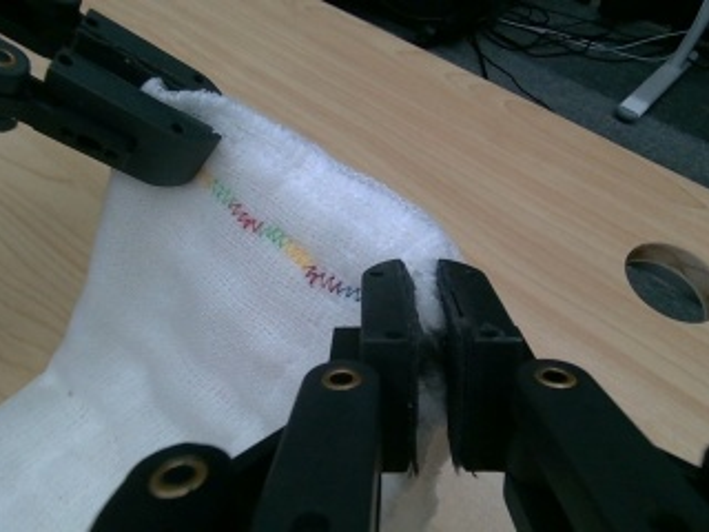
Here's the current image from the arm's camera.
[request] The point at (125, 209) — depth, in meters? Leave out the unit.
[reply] 0.144
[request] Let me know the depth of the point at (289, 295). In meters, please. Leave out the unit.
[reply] 0.112
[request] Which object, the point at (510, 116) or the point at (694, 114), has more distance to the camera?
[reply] point at (694, 114)
